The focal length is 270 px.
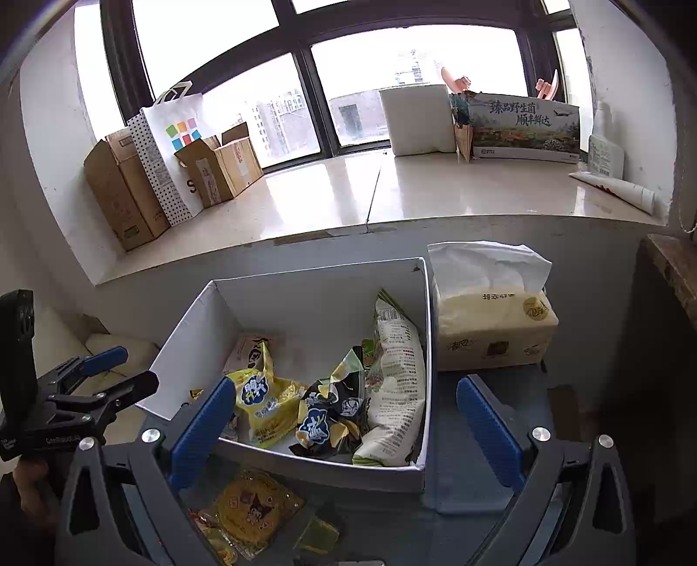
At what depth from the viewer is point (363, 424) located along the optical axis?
21.3cm

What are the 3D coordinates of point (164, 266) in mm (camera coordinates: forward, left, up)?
(462, 369, 72)

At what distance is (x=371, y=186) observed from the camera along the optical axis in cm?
44.5

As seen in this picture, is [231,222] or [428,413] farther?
[231,222]

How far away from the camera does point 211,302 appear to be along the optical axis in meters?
0.348

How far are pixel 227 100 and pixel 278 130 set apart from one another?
0.794 ft

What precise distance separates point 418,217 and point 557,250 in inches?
8.33

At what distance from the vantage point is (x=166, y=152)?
556mm

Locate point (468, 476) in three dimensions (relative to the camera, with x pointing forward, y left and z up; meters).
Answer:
(0.194, -0.119, -0.167)

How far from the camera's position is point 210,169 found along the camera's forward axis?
0.626 meters

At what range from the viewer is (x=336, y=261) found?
1.244 feet

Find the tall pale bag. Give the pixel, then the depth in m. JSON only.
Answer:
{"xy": [394, 383], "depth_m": 0.235}

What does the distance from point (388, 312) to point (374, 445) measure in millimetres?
141

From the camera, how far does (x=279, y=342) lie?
15.04 inches

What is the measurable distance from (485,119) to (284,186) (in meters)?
0.500

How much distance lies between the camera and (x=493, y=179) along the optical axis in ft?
1.224

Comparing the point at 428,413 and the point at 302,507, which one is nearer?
the point at 428,413

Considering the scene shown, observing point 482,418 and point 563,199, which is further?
point 563,199
